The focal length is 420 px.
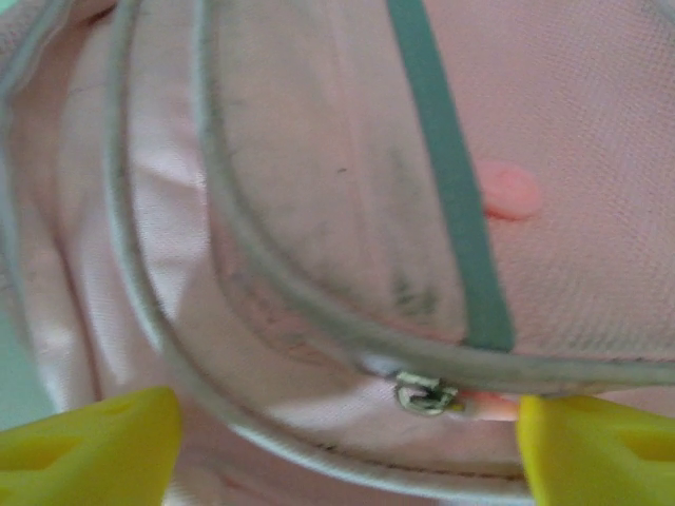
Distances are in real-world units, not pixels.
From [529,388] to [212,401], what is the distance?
0.07m

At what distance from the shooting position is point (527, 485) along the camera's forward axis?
95 millimetres

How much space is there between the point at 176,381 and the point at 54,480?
0.04m

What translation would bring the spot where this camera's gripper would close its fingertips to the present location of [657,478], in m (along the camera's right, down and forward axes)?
(0.042, -0.004, -0.037)

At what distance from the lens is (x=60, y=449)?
0.07 meters

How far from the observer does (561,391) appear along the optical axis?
8.1 cm

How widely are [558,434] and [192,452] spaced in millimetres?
82

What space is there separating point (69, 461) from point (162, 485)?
31mm

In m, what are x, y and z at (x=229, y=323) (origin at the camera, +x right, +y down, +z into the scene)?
(-0.025, 0.016, 0.096)

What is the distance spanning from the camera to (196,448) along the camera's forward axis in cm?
10.1

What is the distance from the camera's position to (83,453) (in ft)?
0.21

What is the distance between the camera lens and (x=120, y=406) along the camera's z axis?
3.20 inches

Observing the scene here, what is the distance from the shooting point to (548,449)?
79 millimetres

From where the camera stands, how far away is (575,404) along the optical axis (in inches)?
3.10

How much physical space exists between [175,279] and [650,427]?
0.323 feet

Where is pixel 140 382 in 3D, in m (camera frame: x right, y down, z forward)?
(-0.048, 0.032, 0.100)

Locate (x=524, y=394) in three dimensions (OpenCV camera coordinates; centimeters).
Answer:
(3.9, 3.0, 8.6)

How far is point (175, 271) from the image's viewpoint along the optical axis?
9.8 centimetres
